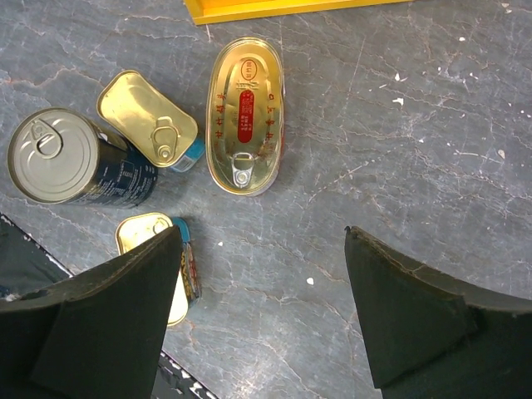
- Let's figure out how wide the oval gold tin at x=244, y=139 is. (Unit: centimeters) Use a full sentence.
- The width across the oval gold tin at x=244, y=139 works out to 7.1cm.
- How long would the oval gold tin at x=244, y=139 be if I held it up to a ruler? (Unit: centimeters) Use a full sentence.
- Measured end to end, the oval gold tin at x=244, y=139 is approximately 14.7cm.
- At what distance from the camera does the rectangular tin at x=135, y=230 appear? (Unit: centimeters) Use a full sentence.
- The distance between the lens and the rectangular tin at x=135, y=230 is 29.3cm.
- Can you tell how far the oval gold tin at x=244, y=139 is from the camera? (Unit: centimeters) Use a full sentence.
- Along the camera's viewing axis, the oval gold tin at x=244, y=139 is 30.0cm out.
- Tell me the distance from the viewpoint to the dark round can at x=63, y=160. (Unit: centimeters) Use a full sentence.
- Seen from the camera, the dark round can at x=63, y=160 lies at a depth of 24.5cm.
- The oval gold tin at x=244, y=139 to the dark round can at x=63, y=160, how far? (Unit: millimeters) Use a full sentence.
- The direct distance between the oval gold tin at x=244, y=139 and the dark round can at x=63, y=160 works out to 148mm.
